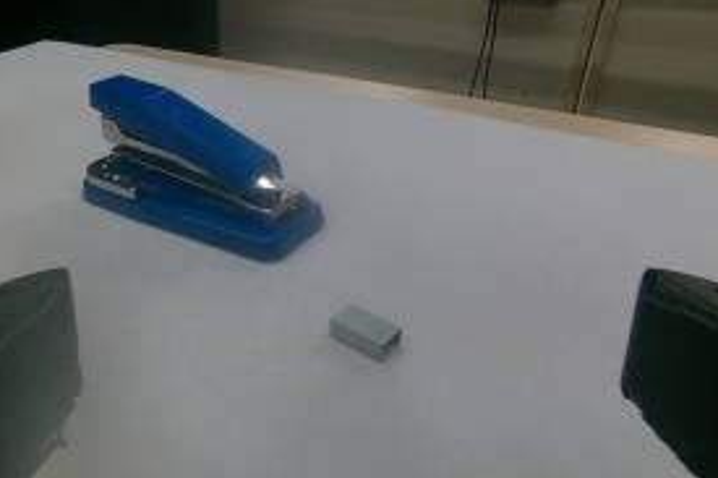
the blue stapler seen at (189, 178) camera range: 28 cm
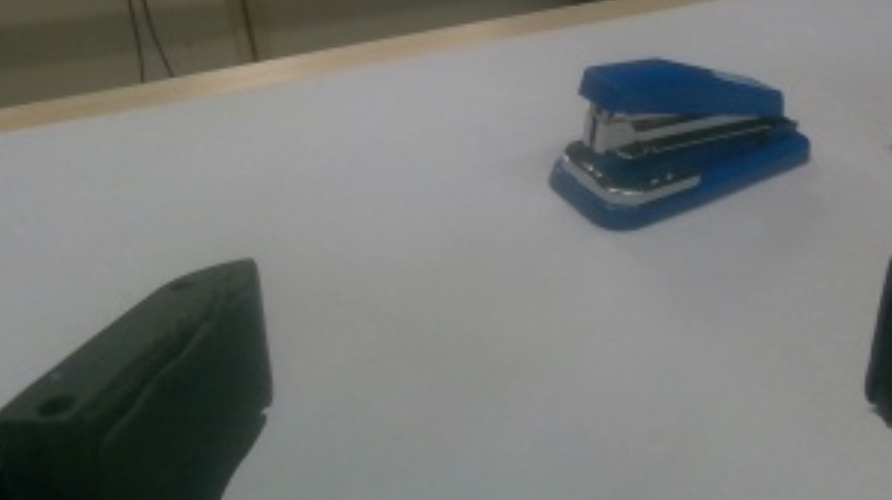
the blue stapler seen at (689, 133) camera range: 30 cm
